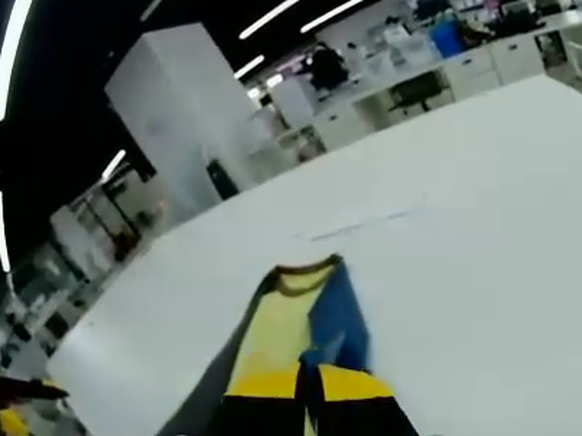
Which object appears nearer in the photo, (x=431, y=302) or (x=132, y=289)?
(x=431, y=302)

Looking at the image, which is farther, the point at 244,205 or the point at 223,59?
the point at 223,59

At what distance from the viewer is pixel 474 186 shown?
0.47 m

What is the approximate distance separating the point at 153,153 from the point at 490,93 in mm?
3451

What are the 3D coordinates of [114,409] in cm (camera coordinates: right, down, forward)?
(-39.8, 41.3, 49.6)

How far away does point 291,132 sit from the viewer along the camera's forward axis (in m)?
2.67

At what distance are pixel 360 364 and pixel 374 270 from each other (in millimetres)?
180

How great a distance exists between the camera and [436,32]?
1.83m

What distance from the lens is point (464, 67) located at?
69.50 inches

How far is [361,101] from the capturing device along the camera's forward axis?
2513mm

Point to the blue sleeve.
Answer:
(341, 318)

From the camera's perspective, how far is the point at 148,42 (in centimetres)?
261.3

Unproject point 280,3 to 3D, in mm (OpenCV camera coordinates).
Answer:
(-228, -3643, 4279)

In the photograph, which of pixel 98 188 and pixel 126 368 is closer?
pixel 126 368

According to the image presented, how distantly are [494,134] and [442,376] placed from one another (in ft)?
1.86

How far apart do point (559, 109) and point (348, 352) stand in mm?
715

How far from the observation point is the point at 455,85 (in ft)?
6.14

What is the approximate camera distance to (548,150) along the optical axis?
40.3 cm
